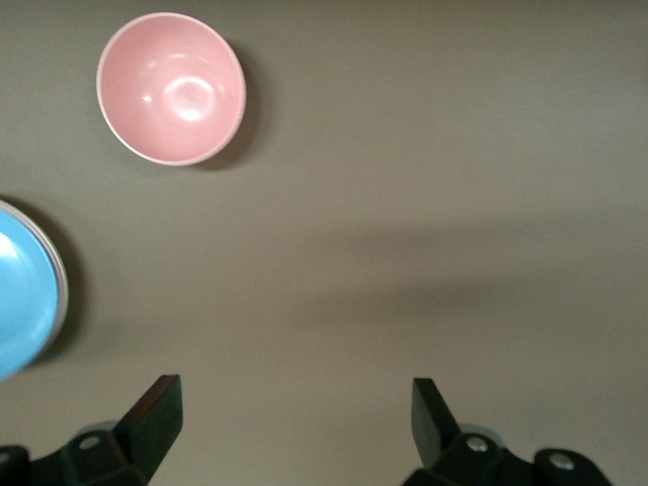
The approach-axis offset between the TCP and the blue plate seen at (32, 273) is 26.6 centimetres.
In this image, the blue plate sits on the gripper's left.
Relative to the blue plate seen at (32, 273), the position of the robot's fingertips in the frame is lower.
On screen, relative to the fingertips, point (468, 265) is higher.
